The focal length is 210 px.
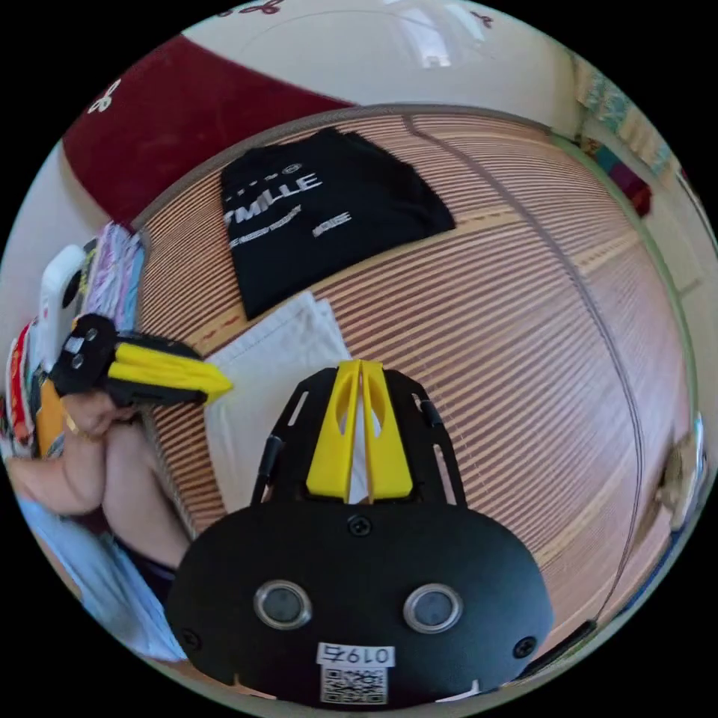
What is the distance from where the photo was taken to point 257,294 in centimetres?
21.1

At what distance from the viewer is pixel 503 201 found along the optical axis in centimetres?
22.7

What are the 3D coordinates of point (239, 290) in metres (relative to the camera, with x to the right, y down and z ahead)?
(-0.145, -0.088, 0.214)

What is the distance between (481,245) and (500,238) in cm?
4.1

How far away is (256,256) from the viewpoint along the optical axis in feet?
0.713

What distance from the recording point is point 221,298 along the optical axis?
0.723ft

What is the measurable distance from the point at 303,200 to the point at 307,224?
55 millimetres

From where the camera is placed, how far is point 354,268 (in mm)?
212

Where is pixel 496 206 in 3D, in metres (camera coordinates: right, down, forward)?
(0.201, -0.238, 0.225)

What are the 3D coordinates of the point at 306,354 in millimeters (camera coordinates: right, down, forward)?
(-55, -10, 199)

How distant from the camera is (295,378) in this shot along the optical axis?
19.5 centimetres

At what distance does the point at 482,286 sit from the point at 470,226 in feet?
0.307

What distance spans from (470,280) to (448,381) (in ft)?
0.382

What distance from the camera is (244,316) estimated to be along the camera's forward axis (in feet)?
0.701

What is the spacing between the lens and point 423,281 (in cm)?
20.7

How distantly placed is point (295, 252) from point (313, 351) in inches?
4.79

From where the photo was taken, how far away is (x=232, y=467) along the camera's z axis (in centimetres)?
18.4

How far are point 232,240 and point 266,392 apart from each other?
8.38 inches
